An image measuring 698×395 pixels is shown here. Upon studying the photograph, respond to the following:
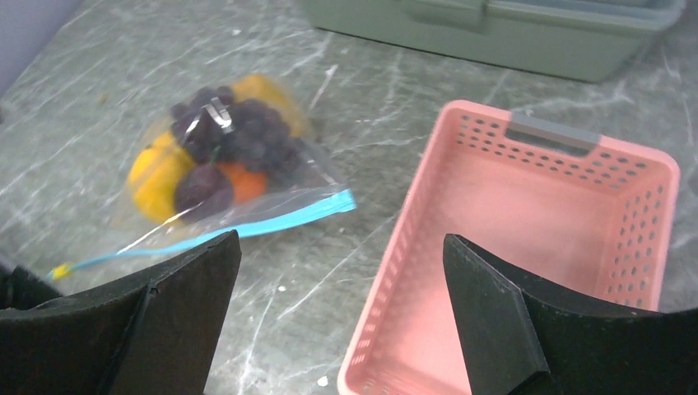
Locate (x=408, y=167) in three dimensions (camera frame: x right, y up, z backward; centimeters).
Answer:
(6.4, 3.4, -43.1)

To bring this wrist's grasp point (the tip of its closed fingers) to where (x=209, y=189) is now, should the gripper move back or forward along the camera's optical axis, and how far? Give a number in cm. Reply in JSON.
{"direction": "forward", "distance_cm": 18.6}

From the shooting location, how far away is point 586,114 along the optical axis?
1.376ft

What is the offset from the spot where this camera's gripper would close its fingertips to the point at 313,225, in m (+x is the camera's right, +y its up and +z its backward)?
(-0.044, -0.017, -0.274)

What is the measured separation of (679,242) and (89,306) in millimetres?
480

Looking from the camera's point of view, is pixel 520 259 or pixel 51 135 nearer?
pixel 520 259

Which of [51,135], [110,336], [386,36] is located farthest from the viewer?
[51,135]

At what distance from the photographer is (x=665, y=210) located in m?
0.294

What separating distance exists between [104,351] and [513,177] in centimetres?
41.0

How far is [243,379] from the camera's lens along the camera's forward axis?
1.241 ft

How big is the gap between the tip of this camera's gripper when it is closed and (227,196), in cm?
23.1

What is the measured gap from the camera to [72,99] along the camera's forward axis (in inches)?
21.83

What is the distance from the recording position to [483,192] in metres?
0.404

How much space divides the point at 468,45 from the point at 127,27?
549 millimetres

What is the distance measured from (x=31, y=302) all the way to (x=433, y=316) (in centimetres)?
48.6

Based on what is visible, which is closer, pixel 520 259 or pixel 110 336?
pixel 110 336

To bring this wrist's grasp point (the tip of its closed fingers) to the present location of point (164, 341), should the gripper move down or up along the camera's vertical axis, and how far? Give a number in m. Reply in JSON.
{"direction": "down", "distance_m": 0.018}

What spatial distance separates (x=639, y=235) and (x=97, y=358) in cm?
39.3

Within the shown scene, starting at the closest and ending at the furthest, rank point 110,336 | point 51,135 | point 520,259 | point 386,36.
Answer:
1. point 110,336
2. point 520,259
3. point 386,36
4. point 51,135

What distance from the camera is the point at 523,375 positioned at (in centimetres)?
7.9

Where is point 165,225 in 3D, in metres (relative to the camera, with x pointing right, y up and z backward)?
(-0.194, -0.030, -0.362)

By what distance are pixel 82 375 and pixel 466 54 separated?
48.5cm

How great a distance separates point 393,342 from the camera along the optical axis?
1.198ft

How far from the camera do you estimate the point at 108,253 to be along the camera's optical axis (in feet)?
1.488

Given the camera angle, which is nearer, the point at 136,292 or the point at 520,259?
the point at 136,292

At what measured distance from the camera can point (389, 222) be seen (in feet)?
1.350

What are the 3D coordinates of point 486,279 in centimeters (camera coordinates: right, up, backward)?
(3.7, -2.3, -10.0)
